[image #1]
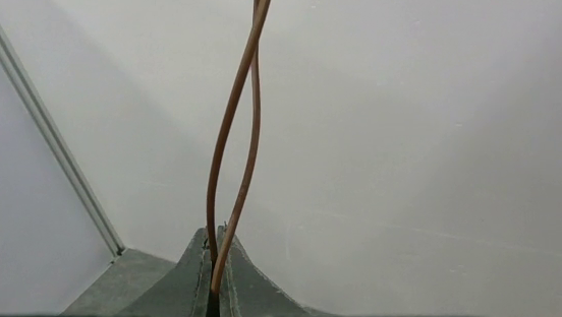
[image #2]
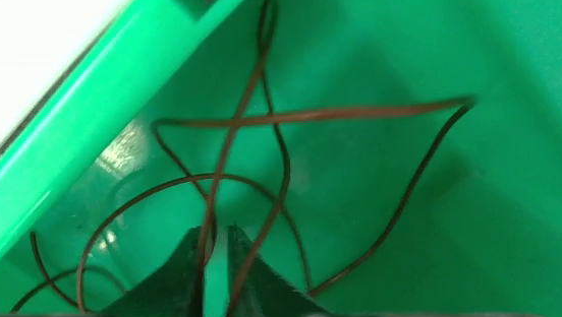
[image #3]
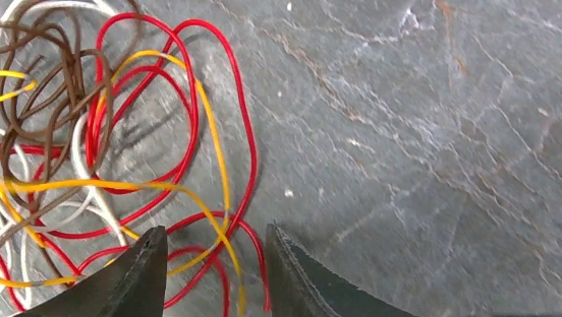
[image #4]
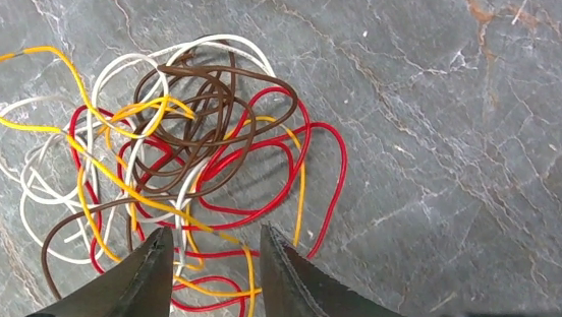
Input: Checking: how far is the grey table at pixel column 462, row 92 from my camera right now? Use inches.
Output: 7.6 inches
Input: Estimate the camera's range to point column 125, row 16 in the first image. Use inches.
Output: 25.6 inches
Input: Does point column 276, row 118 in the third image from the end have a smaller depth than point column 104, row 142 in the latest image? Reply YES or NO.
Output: YES
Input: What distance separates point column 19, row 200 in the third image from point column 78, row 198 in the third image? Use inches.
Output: 0.9 inches
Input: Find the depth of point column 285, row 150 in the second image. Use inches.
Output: 5.8 inches
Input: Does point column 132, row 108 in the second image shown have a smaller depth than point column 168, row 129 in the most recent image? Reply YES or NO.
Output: YES
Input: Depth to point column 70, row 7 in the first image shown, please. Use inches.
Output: 27.5 inches
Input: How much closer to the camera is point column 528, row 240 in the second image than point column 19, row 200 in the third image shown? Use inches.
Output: 1.3 inches
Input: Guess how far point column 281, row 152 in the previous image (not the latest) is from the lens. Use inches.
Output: 6.0 inches
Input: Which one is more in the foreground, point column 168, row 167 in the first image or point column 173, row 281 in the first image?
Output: point column 173, row 281 in the first image
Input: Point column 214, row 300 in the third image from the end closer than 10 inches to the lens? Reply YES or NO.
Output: YES
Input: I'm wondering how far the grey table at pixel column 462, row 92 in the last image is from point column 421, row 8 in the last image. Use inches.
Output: 1.5 inches
